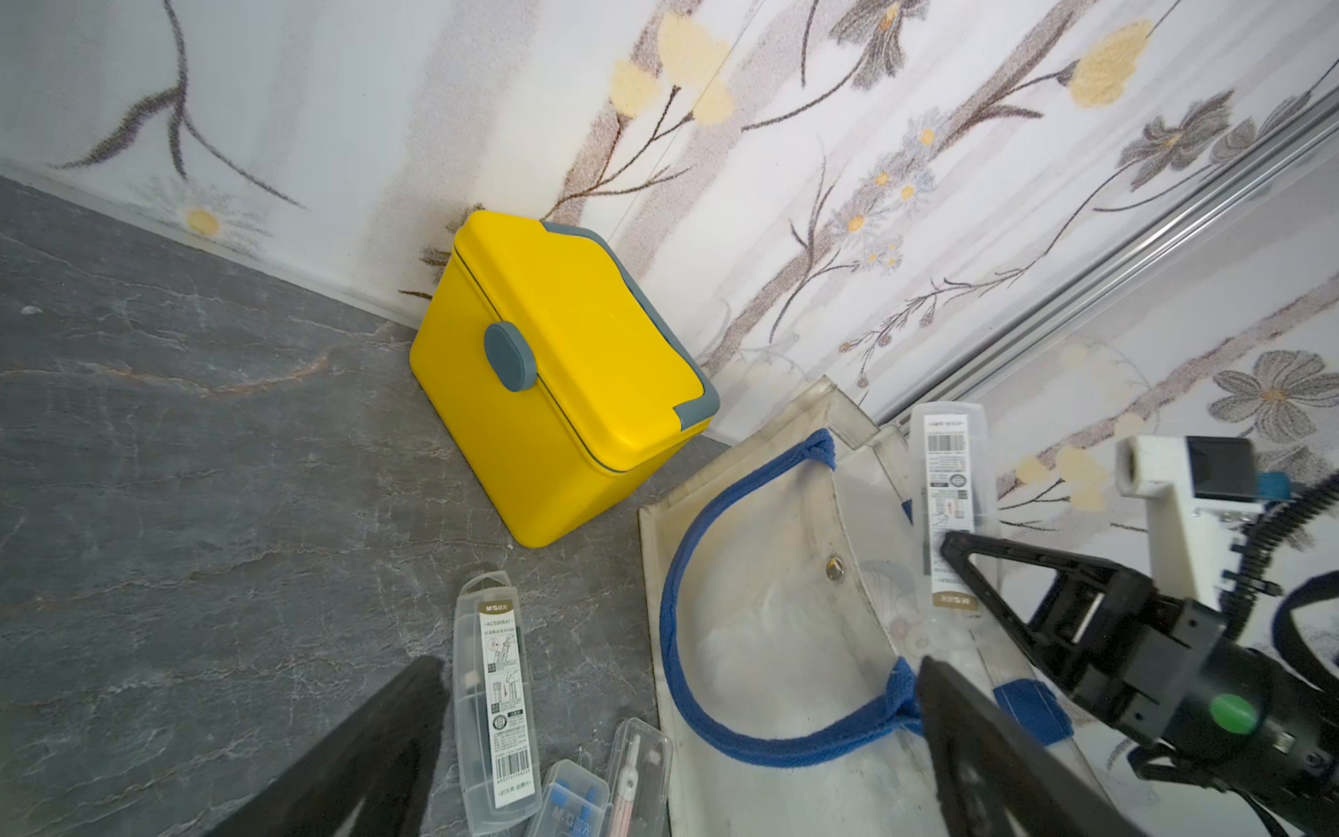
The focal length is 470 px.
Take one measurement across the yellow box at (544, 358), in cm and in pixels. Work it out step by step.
True span ~ 19.5 cm
Endpoints: (449, 430), (638, 288)
Span in the image = sqrt((638 - 449)**2 + (430 - 288)**2) = 236 px
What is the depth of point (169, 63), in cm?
30.7
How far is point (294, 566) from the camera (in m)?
0.28
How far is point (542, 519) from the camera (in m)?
0.35
